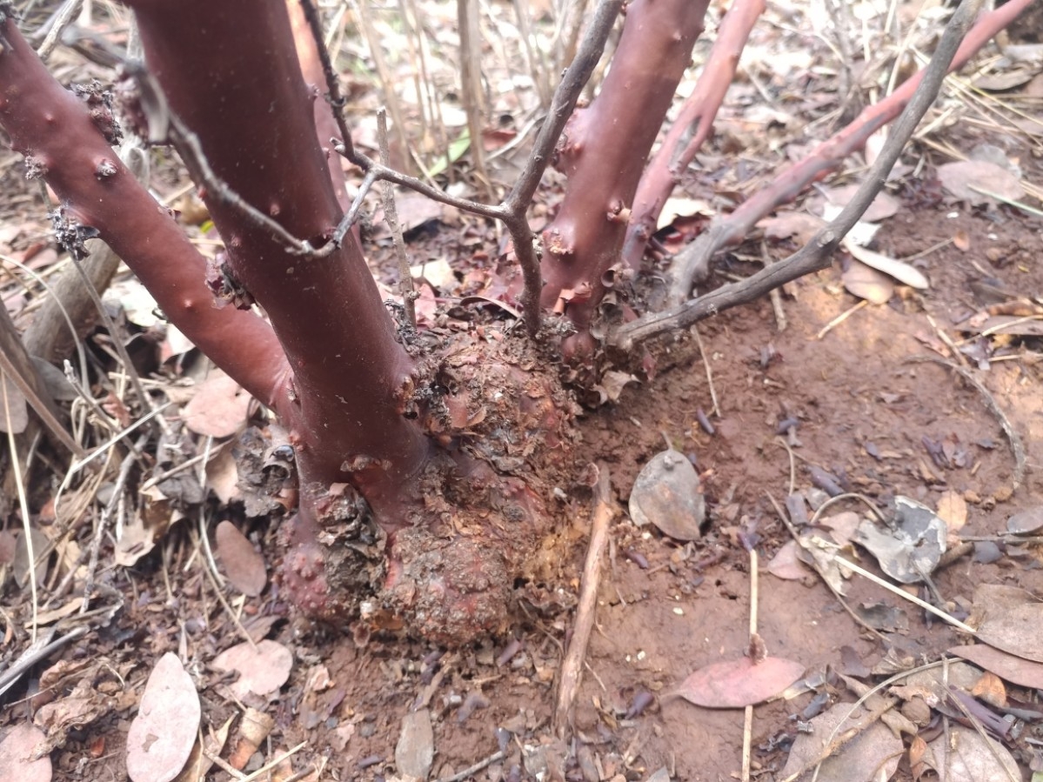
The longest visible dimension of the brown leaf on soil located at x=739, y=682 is 0.042 m.
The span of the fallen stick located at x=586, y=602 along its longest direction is 0.094 m.
